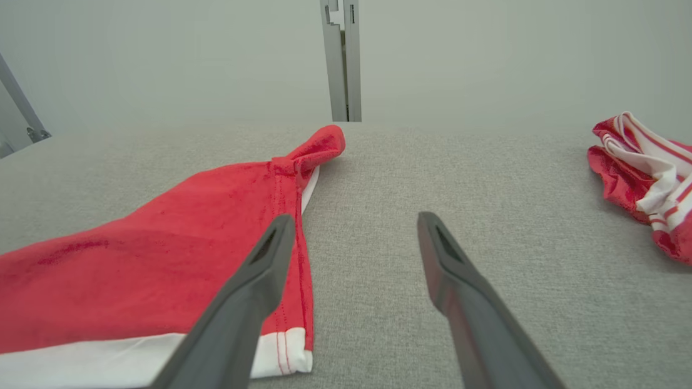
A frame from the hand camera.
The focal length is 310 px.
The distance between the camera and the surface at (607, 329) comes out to 18.3 centimetres.
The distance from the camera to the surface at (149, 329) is 17.6 centimetres.
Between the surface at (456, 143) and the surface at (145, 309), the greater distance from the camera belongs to the surface at (456, 143).
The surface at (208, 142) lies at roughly 42.3 centimetres from the camera.
